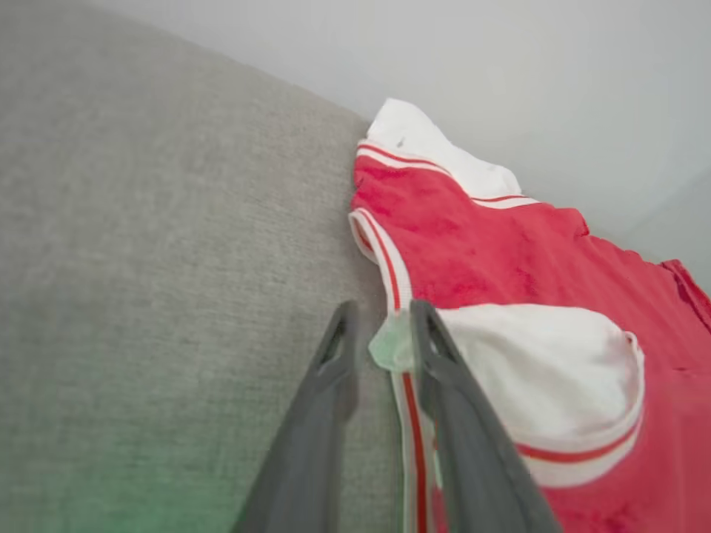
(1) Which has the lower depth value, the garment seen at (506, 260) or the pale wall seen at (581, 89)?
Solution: the garment
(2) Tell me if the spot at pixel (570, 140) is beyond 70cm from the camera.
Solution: nope
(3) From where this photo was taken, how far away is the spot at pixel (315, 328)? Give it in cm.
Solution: 14.4cm
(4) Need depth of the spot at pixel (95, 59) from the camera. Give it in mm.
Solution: 196mm
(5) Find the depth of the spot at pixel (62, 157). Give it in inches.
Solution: 5.9in
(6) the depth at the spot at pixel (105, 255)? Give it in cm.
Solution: 13.1cm
